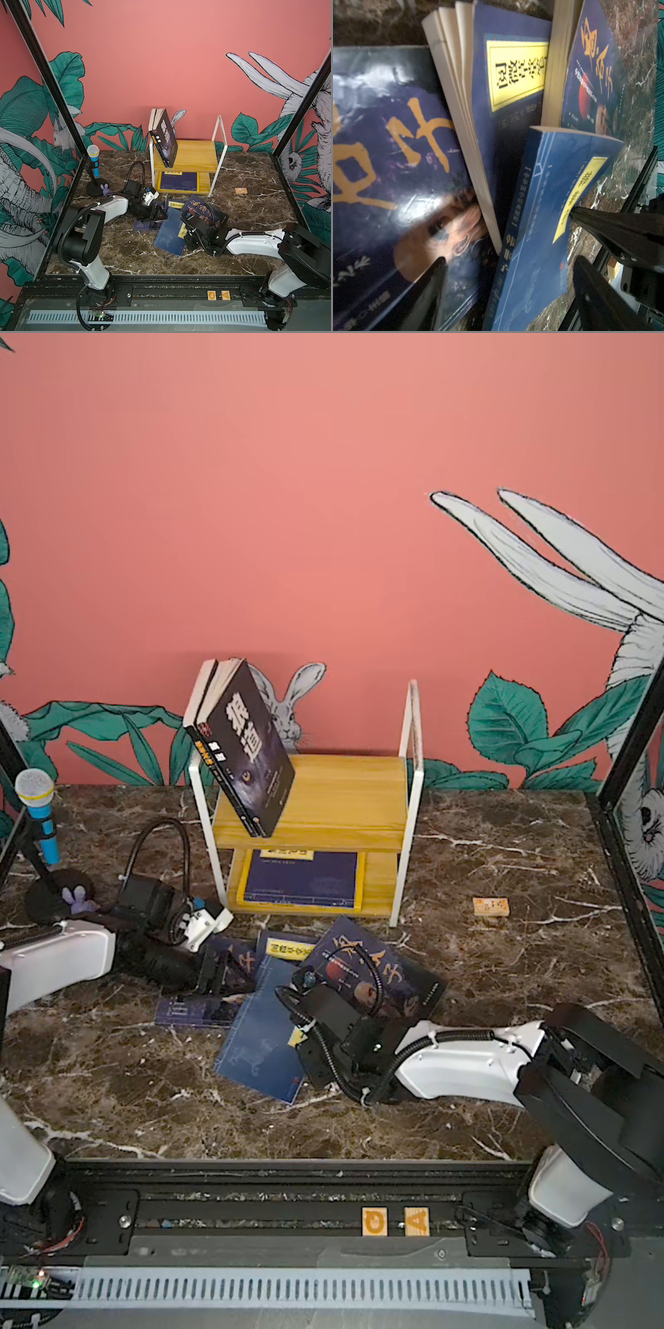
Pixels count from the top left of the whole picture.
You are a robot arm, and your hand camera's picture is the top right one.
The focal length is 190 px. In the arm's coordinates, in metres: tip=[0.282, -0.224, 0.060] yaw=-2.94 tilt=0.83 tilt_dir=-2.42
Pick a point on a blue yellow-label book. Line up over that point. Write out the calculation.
Blue yellow-label book: pixel (541, 200)
Going straight down, the gripper lands at: (471, 242)
Offset right in the image: about 0.028 m
Offset up in the image: about 0.026 m
Image right, in the arm's axes = (cos(yaw), sin(yaw)) = (cos(-2.94), sin(-2.94)) = (-0.980, -0.200)
Image up, in the arm's axes = (-sin(yaw), cos(yaw)) = (0.200, -0.980)
Move = offset right * image right + offset up * image up = 0.028 * (-0.980, -0.200) + 0.026 * (0.200, -0.980) = (-0.022, -0.031) m
Goal = tip + move = (0.282, -0.224) + (-0.022, -0.031) = (0.260, -0.255) m
Length of the move = sqrt((-0.022)^2 + (-0.031)^2) = 0.038 m
Lined up already (within 0.02 m)? 0.038 >= 0.02, so no
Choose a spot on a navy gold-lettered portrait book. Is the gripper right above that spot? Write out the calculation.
Navy gold-lettered portrait book: pixel (335, 171)
Going straight down, the gripper lands at: (471, 242)
Offset right in the image: about -0.060 m
Offset up in the image: about 0.049 m
Image right, in the arm's axes = (cos(yaw), sin(yaw)) = (cos(-2.94), sin(-2.94)) = (-0.980, -0.200)
Image up, in the arm's axes = (-sin(yaw), cos(yaw)) = (0.200, -0.980)
Move = offset right * image right + offset up * image up = -0.060 * (-0.980, -0.200) + 0.049 * (0.200, -0.980) = (0.069, -0.036) m
Goal = tip + move = (0.282, -0.224) + (0.069, -0.036) = (0.351, -0.260) m
Length of the move = sqrt(0.069^2 + (-0.036)^2) = 0.078 m
Lined up (within 0.02 m)? 0.078 >= 0.02, so no
